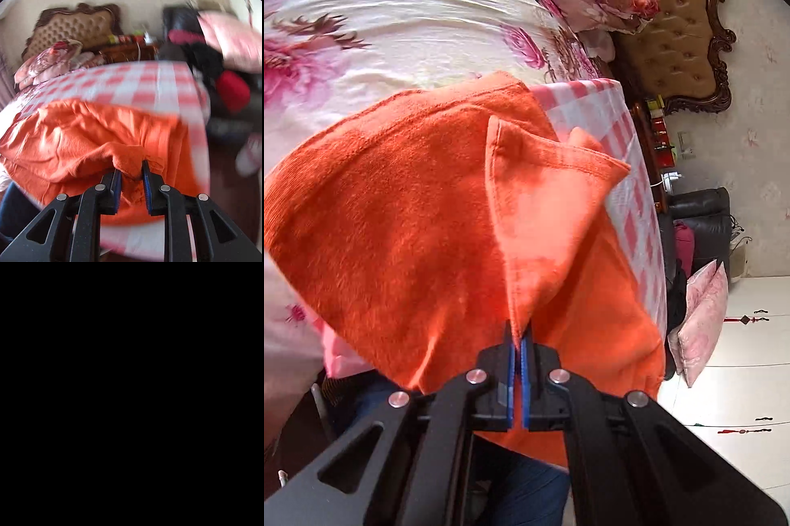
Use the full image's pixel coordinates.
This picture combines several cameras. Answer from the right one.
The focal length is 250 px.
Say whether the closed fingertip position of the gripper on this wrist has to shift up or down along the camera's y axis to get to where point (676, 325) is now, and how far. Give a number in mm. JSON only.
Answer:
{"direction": "down", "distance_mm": 251}

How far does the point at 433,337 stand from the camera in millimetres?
99

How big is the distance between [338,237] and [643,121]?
1.14 meters

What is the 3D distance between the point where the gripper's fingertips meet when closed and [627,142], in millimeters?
397

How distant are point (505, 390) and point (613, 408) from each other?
3.5cm

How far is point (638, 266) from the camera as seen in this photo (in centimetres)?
36.4

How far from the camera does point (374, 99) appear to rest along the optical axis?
0.532ft

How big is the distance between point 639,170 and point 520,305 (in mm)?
432

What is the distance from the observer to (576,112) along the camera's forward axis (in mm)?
213

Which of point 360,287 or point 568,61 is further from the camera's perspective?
point 568,61

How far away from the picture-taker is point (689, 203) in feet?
3.75

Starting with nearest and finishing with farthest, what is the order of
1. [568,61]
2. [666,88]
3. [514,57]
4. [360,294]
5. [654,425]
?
1. [654,425]
2. [360,294]
3. [514,57]
4. [568,61]
5. [666,88]

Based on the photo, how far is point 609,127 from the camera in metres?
0.30

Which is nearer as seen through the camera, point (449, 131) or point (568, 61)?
point (449, 131)

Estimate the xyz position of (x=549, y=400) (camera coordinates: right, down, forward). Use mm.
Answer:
(7, 43, 70)

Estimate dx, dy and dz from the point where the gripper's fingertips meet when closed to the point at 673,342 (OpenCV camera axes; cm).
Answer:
(78.2, 38.0, 97.6)

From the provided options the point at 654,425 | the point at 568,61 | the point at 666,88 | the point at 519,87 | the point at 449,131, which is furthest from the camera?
the point at 666,88

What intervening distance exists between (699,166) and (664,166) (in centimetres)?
33.8

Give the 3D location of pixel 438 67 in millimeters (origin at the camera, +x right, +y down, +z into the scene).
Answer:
(-103, -234, 215)

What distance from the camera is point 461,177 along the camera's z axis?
108 mm

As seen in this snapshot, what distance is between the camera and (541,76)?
0.39m

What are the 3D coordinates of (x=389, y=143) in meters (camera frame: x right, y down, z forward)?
(-0.056, -0.049, 0.082)

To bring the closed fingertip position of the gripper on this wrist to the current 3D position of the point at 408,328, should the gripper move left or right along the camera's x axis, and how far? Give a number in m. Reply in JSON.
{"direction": "left", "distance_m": 0.045}

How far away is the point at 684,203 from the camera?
1.15 meters

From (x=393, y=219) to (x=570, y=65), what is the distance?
2.307ft

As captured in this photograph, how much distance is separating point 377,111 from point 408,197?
0.04 m

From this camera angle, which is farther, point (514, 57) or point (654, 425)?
point (514, 57)
